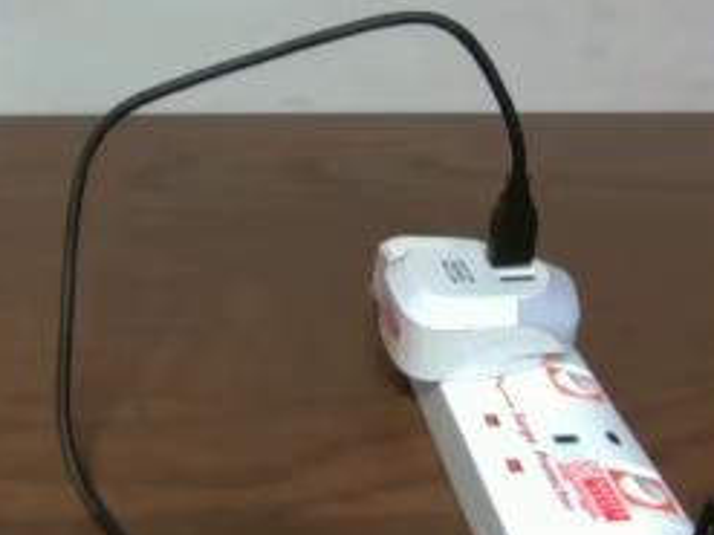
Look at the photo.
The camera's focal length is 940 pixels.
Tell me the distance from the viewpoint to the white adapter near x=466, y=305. Approximately 34.9 cm.
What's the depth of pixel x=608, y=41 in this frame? 65.3 cm.
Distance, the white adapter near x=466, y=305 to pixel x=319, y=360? Roughly 7.0 cm.
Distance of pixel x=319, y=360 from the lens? It's roughly 38.6 cm from the lens.
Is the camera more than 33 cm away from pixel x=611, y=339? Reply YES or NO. YES
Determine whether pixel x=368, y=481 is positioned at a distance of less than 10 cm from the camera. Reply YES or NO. NO
